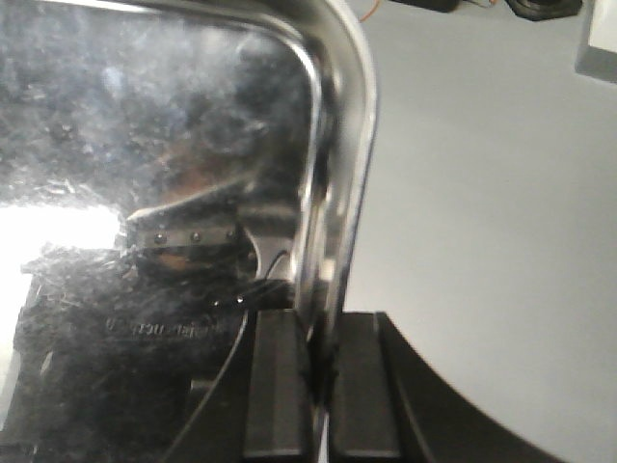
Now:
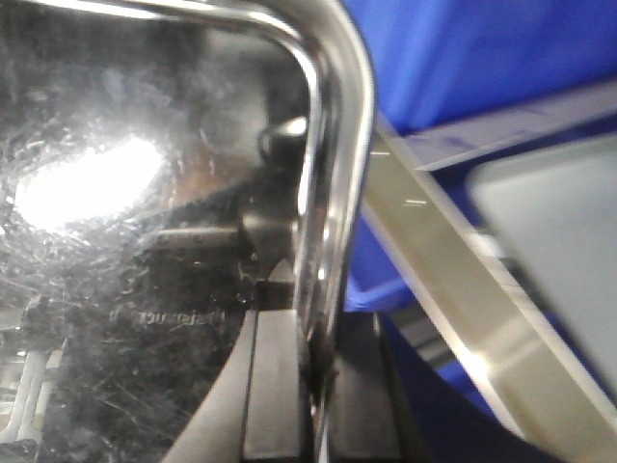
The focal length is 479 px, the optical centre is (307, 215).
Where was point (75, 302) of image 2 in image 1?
[74, 301]
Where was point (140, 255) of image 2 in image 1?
[138, 253]
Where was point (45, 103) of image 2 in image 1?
[44, 101]
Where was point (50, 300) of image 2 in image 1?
[49, 299]
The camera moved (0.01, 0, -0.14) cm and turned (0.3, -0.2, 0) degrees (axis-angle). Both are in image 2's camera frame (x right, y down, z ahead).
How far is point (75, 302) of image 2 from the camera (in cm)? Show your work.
Same point in image 1: (74, 301)
Lens distortion: small
Corrected for the turn = (74, 301) rotated by (-0.3, 0.2, 0) degrees = (76, 303)
Disparity in x = 76 - 75 = 1 px, too small to triangulate
Estimated depth ~ 13.6 cm
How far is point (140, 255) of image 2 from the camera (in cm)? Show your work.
Same point in image 1: (138, 253)
Lens distortion: small
Corrected for the turn = (138, 253) rotated by (-0.3, 0.2, 0) degrees = (140, 255)
Disparity in x = 140 - 140 = 0 px, too small to triangulate
Estimated depth ~ 13.2 cm
